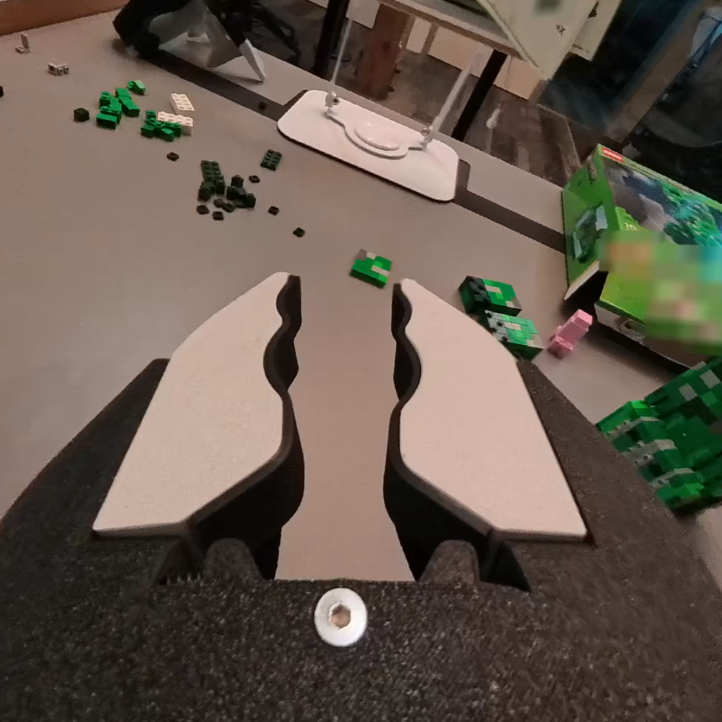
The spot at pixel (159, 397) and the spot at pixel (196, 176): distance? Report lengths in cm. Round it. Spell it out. Thirty-six centimetres
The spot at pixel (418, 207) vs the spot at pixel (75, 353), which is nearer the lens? The spot at pixel (75, 353)
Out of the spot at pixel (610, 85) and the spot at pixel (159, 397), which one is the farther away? The spot at pixel (610, 85)
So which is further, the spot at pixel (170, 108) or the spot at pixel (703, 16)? The spot at pixel (703, 16)
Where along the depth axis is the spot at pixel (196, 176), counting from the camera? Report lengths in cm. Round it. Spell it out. Thirty-eight centimetres
